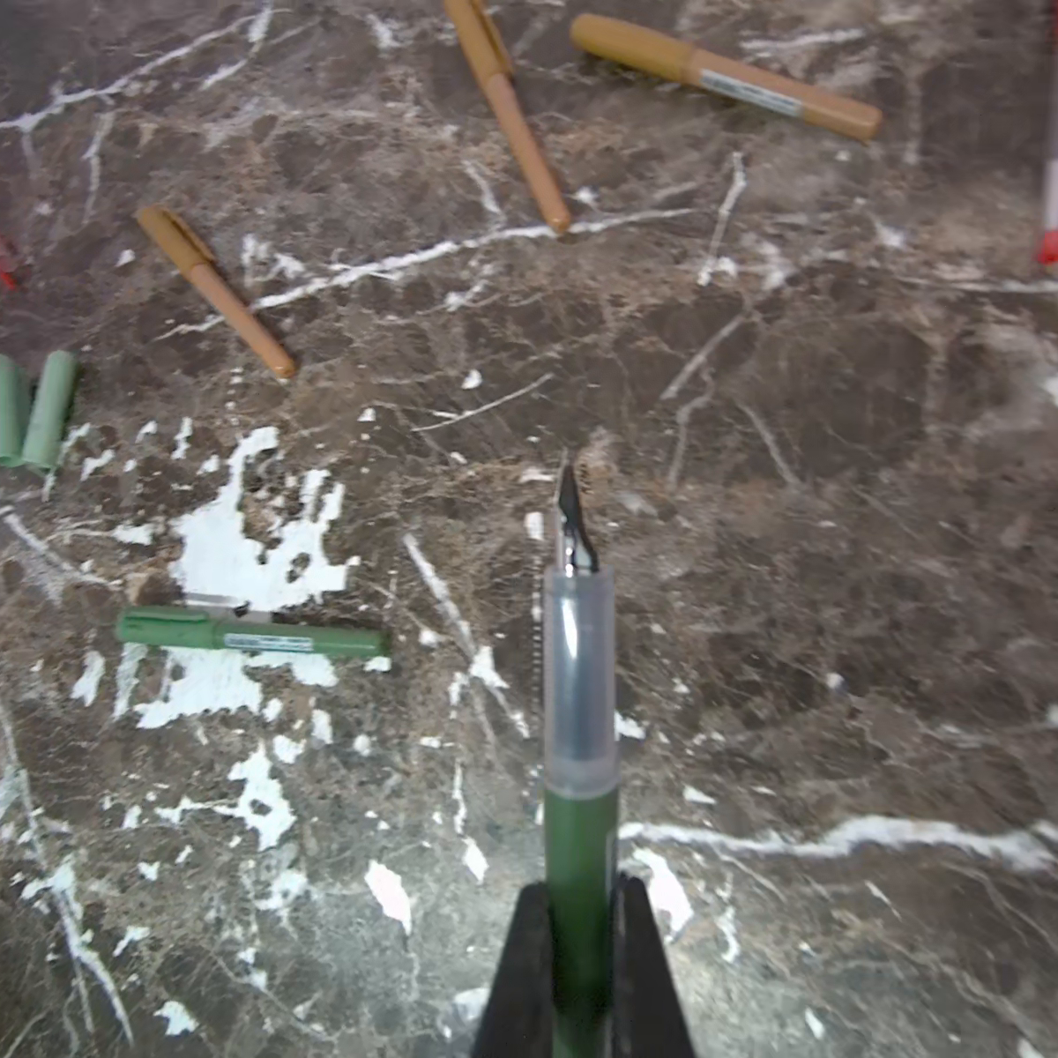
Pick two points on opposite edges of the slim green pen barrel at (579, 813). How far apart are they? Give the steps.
Actual size ≈ 1.1 cm
Opposite edges: (545, 813), (617, 813)
Size in the image = 617 − 545 = 72 px
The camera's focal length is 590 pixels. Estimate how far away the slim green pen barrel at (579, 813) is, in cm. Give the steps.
Depth = focal length × actual size ÷ size in the image = 590 × 1.1 ÷ 72 = 9.0 cm
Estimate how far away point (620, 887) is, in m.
0.086
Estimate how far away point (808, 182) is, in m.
0.233
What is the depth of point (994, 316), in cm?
20.8
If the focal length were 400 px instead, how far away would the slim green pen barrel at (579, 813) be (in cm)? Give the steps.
Depth = focal length × actual size ÷ size in the image = 400 × 1.1 ÷ 72 = 6.1 cm
